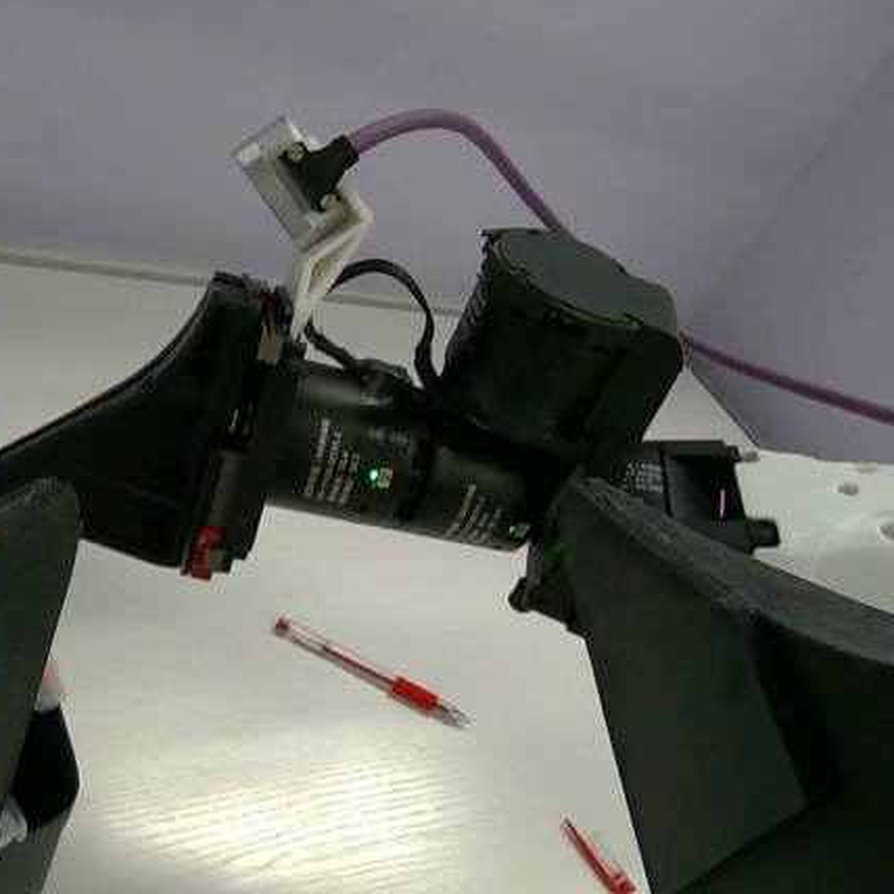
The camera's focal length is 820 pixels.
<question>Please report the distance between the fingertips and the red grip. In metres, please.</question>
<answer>0.405 m</answer>
